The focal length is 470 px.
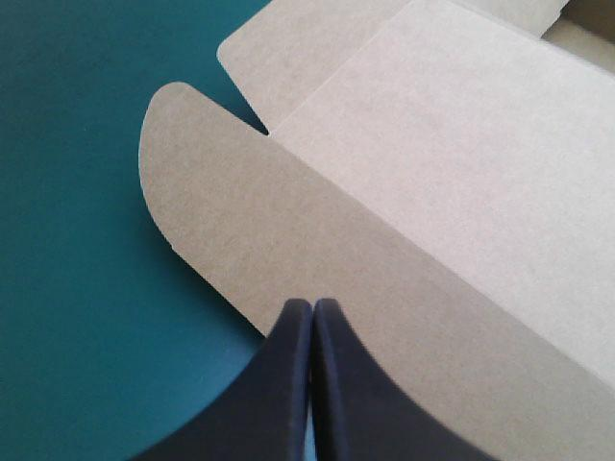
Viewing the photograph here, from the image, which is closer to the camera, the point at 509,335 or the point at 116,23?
the point at 509,335

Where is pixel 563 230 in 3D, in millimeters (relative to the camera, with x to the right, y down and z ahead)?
(151, 13, 280)

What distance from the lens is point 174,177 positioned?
0.338 metres

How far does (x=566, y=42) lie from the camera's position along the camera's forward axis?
0.464 m

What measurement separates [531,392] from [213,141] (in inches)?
9.66

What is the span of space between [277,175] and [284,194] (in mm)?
15

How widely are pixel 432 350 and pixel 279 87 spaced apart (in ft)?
0.690

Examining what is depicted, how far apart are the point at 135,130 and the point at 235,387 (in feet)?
1.263

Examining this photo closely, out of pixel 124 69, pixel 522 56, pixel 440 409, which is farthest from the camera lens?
pixel 124 69

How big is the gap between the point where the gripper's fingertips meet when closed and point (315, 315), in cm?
1.6

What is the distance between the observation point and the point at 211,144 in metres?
0.335

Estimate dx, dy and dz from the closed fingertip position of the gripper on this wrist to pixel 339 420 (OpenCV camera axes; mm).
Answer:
(4, -1, -53)

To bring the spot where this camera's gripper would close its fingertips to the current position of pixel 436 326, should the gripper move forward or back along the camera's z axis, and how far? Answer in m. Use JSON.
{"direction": "forward", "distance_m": 0.139}

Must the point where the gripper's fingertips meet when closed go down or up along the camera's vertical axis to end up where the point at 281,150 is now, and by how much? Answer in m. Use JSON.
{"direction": "up", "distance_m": 0.071}

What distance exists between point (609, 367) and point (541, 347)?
0.034 meters

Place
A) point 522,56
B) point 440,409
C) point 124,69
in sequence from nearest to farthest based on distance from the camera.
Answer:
1. point 440,409
2. point 522,56
3. point 124,69

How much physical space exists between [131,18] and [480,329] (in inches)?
18.01

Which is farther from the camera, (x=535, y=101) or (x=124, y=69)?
(x=124, y=69)

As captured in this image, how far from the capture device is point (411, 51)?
1.159 feet

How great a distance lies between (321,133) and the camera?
0.327 metres

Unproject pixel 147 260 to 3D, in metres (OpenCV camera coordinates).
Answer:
(-0.117, 0.039, 0.353)

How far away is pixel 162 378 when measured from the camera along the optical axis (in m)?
0.306

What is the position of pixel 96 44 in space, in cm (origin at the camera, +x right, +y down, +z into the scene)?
(-21.1, -16.5, 48.3)

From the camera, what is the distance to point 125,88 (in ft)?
1.477

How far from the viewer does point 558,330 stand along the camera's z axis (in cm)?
25.5

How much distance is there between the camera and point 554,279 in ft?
0.880
